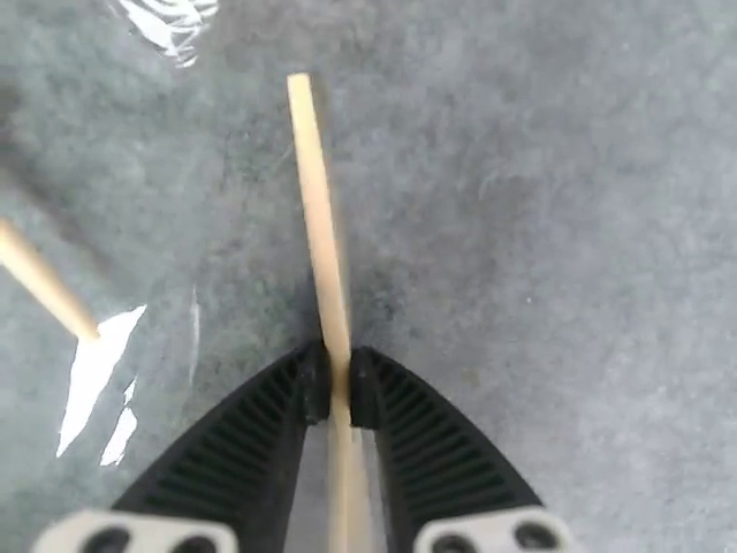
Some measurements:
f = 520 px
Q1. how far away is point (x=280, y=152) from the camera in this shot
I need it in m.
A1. approx. 0.13 m

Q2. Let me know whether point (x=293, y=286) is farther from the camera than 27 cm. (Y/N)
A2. N

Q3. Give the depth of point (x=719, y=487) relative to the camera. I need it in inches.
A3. approx. 6 in

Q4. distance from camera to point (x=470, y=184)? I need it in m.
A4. approx. 0.13 m

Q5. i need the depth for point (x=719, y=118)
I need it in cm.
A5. approx. 14 cm

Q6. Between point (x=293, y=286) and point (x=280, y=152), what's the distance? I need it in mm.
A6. approx. 33 mm

